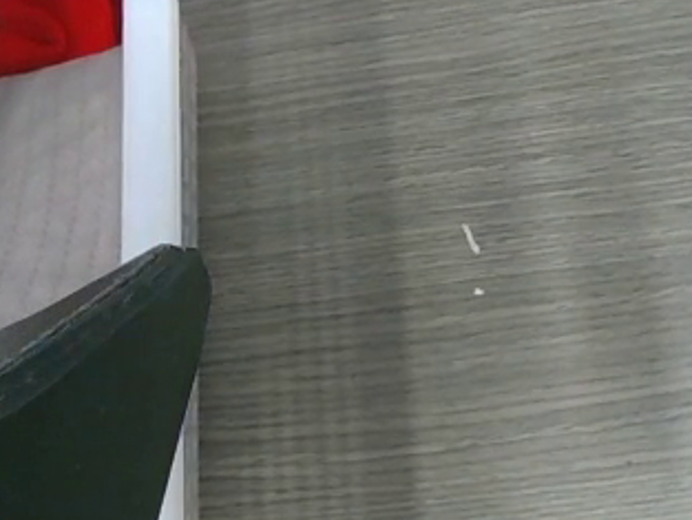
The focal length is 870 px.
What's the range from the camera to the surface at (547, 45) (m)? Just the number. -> 0.289
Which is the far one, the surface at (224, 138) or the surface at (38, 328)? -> surface at (224, 138)
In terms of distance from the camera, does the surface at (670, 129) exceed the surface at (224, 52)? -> no
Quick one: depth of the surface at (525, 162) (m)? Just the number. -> 0.286
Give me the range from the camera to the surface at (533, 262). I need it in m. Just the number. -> 0.282
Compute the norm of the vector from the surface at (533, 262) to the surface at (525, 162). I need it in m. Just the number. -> 0.034
